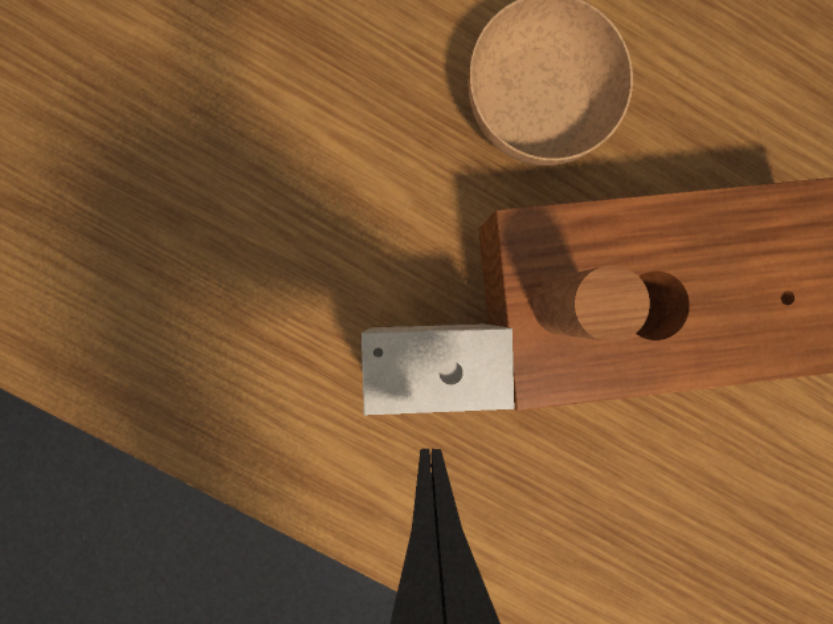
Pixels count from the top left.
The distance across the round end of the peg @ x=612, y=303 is 29 mm.
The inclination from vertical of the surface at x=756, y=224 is 90 degrees.
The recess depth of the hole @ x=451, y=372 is 6 mm.
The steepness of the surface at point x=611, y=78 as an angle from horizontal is 67 degrees.
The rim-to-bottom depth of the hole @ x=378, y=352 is 5 mm.
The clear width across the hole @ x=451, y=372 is 11 mm.
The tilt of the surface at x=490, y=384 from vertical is 90 degrees.
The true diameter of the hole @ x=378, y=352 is 4 mm.
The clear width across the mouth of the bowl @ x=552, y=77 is 86 mm.
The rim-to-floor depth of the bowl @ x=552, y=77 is 26 mm.
